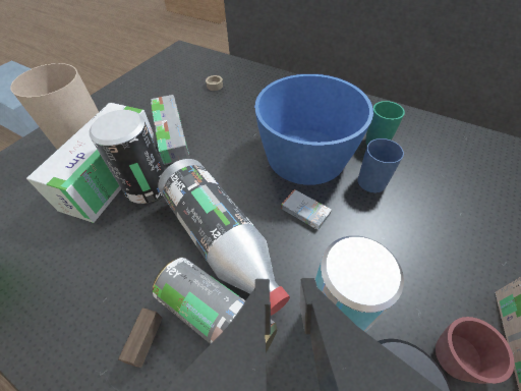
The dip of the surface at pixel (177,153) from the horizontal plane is 89°.
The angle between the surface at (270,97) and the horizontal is 83°.
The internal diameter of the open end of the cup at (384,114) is 1.7 in.
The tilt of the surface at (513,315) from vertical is 0°.
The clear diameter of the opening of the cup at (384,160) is 1.8 in.
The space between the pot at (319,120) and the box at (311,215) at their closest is 0.7 in.
